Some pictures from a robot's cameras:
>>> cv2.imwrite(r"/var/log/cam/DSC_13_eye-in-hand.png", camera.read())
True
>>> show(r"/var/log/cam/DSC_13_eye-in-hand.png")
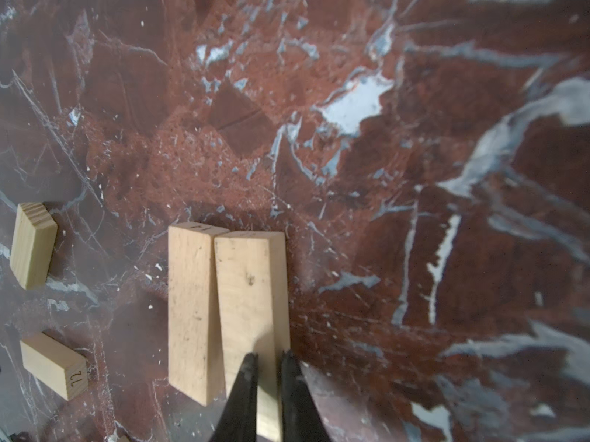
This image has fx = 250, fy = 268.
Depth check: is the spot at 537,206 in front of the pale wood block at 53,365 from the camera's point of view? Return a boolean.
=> true
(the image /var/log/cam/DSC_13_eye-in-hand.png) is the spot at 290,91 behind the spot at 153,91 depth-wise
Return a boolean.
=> false
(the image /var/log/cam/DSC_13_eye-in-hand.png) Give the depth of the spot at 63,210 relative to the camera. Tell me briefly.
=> Approximately 16.2 centimeters.
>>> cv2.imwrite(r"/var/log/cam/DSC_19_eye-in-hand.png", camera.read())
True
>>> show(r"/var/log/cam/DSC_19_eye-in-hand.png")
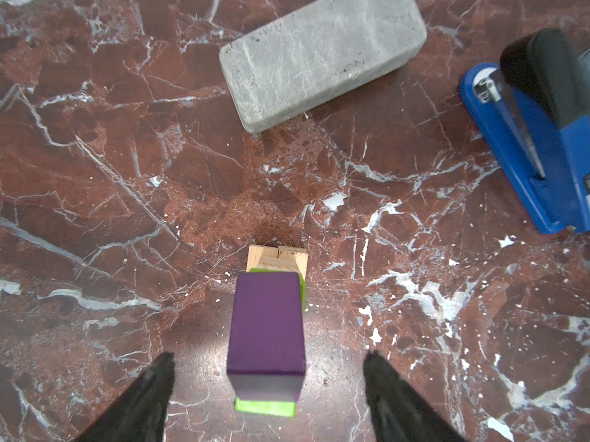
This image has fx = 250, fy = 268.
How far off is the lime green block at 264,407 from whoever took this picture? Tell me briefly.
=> Estimated at 11.8 centimeters.
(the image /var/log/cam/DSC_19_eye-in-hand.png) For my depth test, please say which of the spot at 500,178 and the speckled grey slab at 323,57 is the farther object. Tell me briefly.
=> Looks like the spot at 500,178.
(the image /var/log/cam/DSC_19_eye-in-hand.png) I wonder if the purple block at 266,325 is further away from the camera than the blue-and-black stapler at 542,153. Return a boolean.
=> false
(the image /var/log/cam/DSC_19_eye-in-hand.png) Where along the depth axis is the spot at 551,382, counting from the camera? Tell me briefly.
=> It's about 25.2 centimeters away.
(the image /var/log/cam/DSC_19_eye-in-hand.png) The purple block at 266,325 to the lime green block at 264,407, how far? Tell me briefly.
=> Looks like 4.8 centimeters.
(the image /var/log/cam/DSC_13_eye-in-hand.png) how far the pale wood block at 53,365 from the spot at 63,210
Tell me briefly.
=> 11.0 centimeters
